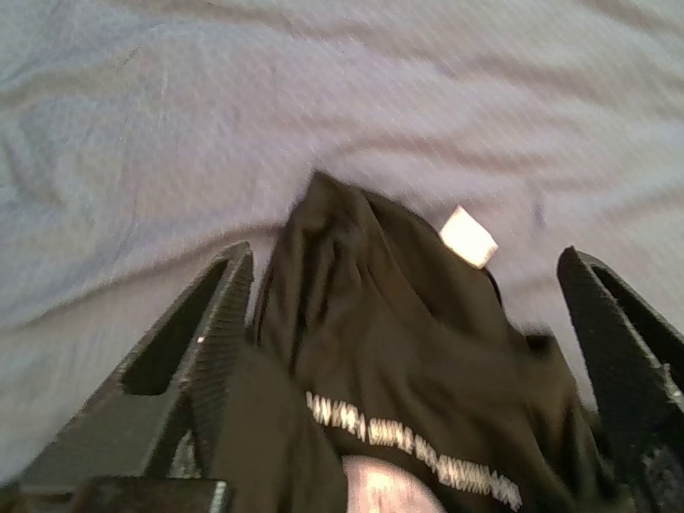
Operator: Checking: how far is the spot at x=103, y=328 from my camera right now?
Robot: 10.7 in.
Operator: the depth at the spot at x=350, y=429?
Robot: 10.2 in.
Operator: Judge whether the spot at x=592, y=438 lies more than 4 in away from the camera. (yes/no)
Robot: Yes.
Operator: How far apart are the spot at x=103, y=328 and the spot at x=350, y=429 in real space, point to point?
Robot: 6.1 in.
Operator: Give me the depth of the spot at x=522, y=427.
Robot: 9.7 in.
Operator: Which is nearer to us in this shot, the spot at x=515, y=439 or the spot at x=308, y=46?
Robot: The spot at x=515, y=439.
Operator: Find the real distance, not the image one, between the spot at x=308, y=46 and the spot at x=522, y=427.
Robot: 10.5 in.
